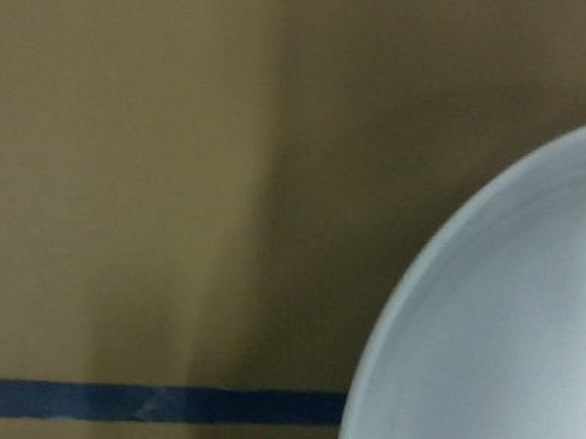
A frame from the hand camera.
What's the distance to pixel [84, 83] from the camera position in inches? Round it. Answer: 7 inches
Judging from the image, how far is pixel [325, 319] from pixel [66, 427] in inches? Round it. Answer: 3 inches
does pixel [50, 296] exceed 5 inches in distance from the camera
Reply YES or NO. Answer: YES
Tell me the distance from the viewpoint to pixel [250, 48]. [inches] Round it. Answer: 7 inches
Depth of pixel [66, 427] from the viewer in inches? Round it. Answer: 7 inches
